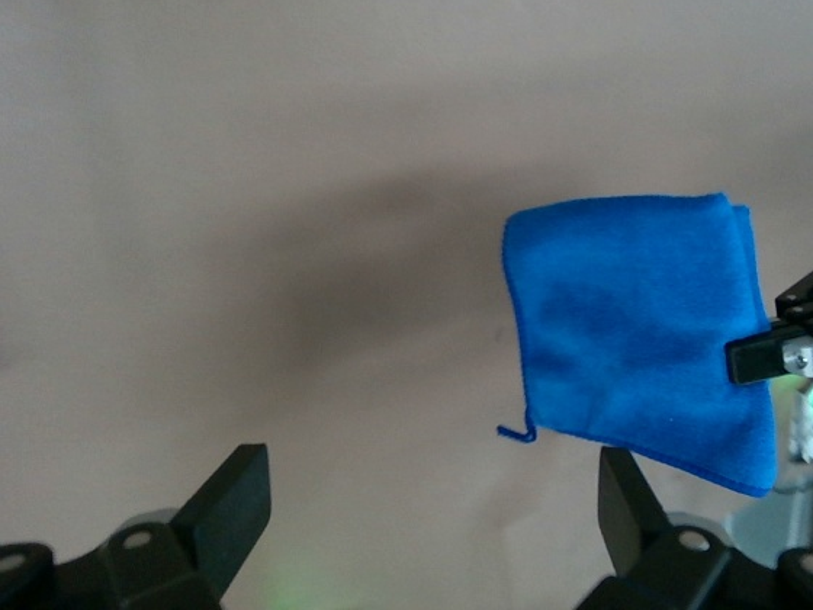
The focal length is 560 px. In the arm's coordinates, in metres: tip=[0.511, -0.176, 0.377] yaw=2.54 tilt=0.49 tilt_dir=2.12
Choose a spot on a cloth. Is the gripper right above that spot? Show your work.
Cloth: pixel (633, 289)
Spot straight below the gripper: (266, 231)
Gap right in the image ~ 0.197 m
Gap up in the image ~ -0.013 m
Image right, in the arm's axes = (cos(yaw), sin(yaw)) = (cos(2.54), sin(2.54)) = (-0.824, 0.566)
Image up, in the arm's axes = (-sin(yaw), cos(yaw)) = (-0.566, -0.824)
Move = gap right * image right + gap up * image up = 0.197 * (-0.824, 0.566) + (-0.013) * (-0.566, -0.824) = (-0.155, 0.122) m
Goal = tip + move = (0.511, -0.176) + (-0.155, 0.122) = (0.356, -0.054) m
Distance to move = sqrt((-0.155)**2 + 0.122**2) = 0.197 m
Lined up (within 0.02 m)? 0.197 >= 0.02, so no
